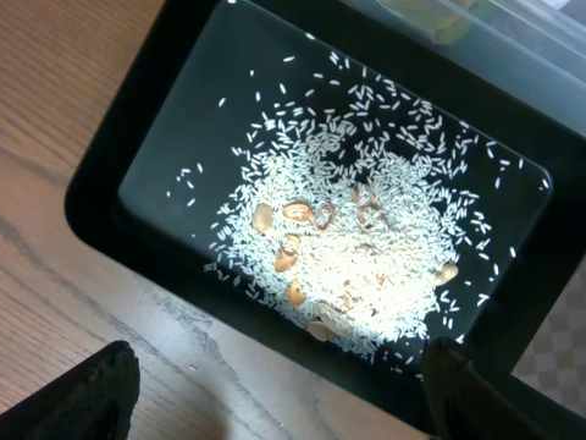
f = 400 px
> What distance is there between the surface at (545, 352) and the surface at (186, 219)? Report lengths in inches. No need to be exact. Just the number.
10
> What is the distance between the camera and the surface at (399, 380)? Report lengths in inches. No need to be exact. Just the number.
10
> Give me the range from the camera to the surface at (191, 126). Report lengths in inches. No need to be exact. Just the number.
10
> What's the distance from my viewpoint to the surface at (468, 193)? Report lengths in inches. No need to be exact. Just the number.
10
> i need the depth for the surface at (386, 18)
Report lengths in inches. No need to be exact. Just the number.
9
